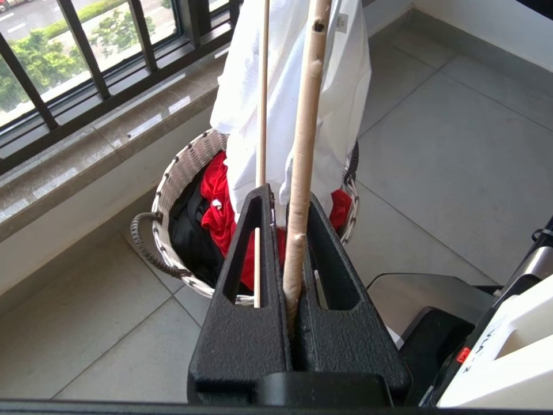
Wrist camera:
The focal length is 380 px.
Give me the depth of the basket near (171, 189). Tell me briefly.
From the viewpoint of this photo, the basket near (171, 189) is 69.6 cm away.

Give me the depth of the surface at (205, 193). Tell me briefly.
From the viewpoint of this photo, the surface at (205, 193) is 69.1 cm away.

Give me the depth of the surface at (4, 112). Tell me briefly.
From the viewpoint of this photo, the surface at (4, 112) is 71.9 cm away.

